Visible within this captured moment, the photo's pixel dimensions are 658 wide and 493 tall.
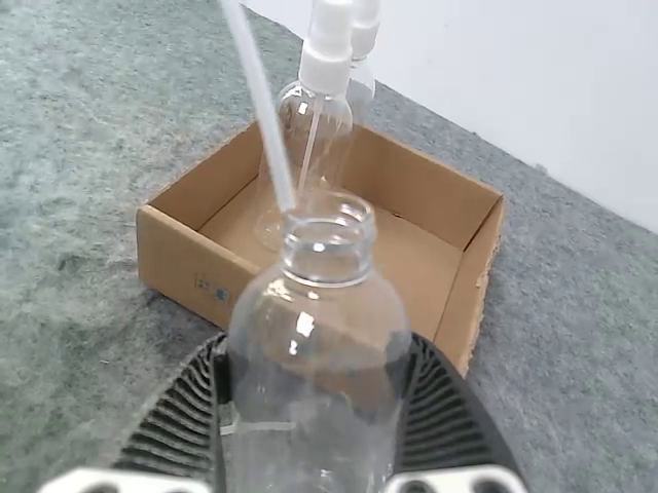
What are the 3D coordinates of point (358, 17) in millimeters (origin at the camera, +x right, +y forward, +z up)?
(9, 226, 112)

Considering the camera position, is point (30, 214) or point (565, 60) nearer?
point (30, 214)

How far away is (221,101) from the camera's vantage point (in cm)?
37.4

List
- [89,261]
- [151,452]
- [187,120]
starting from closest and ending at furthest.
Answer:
[151,452], [89,261], [187,120]

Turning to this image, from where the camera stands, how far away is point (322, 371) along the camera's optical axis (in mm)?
108

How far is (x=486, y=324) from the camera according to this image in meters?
0.290

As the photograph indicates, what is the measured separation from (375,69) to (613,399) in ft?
1.186

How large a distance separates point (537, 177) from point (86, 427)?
40.7cm

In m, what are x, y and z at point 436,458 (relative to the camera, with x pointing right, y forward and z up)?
(0.018, 0.086, -0.039)

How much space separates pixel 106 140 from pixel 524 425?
1.004ft

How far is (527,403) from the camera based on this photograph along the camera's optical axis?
0.257 meters

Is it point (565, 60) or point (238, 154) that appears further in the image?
point (565, 60)

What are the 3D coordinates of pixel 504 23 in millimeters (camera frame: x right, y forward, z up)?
(142, 400, 193)

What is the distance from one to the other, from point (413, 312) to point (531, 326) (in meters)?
0.084

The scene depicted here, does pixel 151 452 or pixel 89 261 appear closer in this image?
pixel 151 452

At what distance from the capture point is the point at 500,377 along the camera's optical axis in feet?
0.866

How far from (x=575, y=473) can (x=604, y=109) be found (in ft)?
0.994

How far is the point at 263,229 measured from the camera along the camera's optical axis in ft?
0.930

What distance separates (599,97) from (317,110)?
0.297 metres

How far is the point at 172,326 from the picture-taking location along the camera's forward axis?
22.8 centimetres

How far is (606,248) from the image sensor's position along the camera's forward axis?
15.33 inches

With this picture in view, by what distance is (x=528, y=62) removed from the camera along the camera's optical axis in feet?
1.333

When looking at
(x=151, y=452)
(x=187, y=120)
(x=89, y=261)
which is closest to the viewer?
(x=151, y=452)
